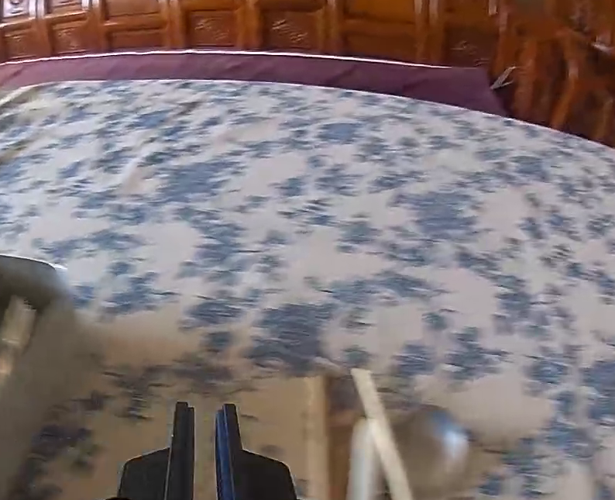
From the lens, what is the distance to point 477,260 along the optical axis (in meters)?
0.370

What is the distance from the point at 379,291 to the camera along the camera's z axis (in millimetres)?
334

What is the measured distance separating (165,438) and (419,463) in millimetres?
136

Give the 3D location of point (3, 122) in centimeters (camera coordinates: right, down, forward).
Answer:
(-42.5, -20.0, 57.1)

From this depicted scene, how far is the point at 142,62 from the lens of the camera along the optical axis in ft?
3.780

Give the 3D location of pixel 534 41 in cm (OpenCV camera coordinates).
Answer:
(47.5, -41.9, 81.9)

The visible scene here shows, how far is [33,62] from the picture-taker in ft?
4.168

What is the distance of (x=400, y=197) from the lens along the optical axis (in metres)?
0.435

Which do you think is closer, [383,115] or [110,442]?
[110,442]

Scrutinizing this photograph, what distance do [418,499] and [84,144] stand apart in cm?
49.5

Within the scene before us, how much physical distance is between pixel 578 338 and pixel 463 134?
1.057 feet

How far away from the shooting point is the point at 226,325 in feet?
0.983

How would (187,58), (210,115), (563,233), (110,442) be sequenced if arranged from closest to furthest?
(110,442), (563,233), (210,115), (187,58)

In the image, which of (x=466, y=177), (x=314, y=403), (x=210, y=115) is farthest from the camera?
(x=210, y=115)

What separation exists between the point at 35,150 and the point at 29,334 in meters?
0.326

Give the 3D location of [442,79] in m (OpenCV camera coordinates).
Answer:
(0.338, -0.408, 1.071)

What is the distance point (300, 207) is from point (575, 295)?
0.246 meters

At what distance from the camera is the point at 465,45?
3.735 feet

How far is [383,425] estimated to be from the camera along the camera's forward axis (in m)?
0.233

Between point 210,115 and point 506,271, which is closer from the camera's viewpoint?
point 506,271

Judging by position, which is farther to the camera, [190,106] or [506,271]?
[190,106]

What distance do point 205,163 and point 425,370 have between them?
0.983 feet

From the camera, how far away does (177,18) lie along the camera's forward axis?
4.042 ft
